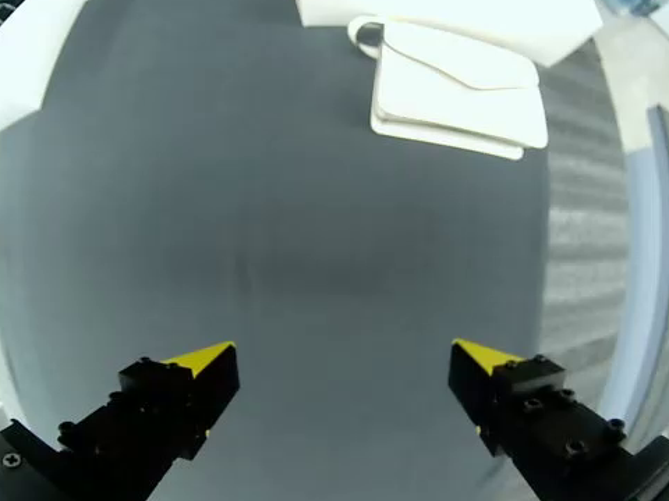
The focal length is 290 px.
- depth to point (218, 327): 0.329 m
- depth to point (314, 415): 0.331 m
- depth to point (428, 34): 0.246 m
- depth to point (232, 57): 0.313 m
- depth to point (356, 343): 0.326 m
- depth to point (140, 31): 0.312 m
